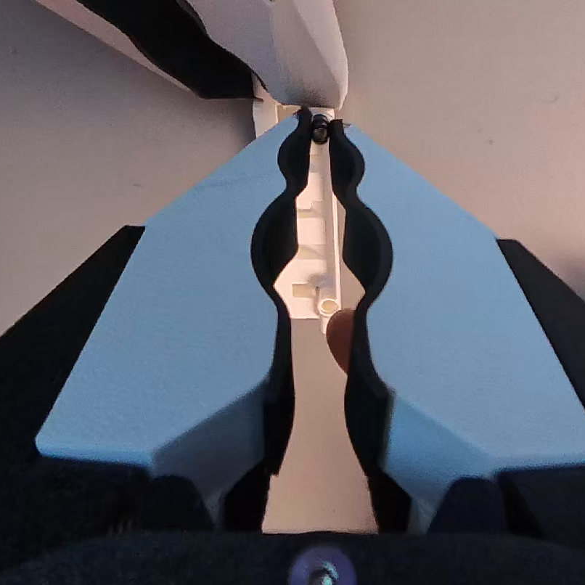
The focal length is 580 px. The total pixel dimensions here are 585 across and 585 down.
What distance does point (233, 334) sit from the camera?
0.264 feet

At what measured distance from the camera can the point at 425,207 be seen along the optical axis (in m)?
0.099

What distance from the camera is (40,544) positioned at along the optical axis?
6.3 cm

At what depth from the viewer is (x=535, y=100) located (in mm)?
141

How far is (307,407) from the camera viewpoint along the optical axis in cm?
24.9

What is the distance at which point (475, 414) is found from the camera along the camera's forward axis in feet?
0.232

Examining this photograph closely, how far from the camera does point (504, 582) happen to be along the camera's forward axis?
2.16 inches

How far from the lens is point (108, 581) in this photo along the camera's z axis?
0.057m
